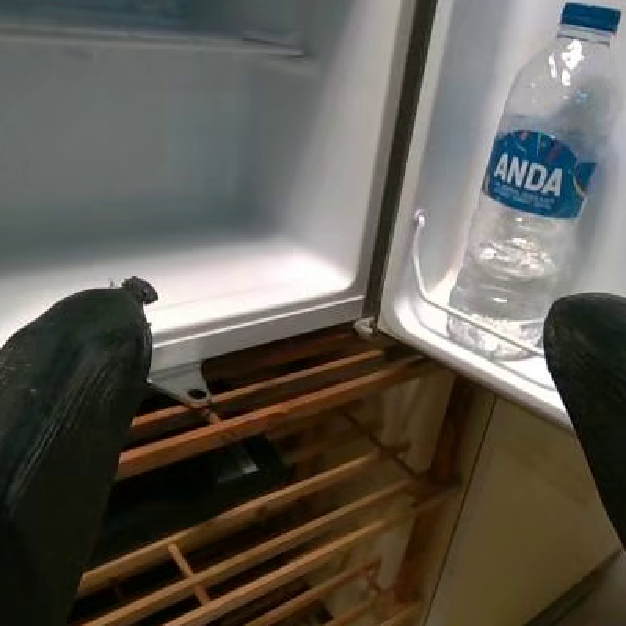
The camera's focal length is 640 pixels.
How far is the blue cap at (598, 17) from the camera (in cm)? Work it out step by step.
True size ≈ 3.1 cm
Opposite edges: (561, 11), (619, 21)
Apparent size = √((619 − 561)² + (21 − 11)²) = 59 px
Depth = focal length × true size ÷ apparent size = 640 × 3.1 ÷ 59 = 33.6 cm
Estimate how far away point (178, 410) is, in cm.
42.8
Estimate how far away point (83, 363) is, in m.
0.073
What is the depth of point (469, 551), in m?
0.754
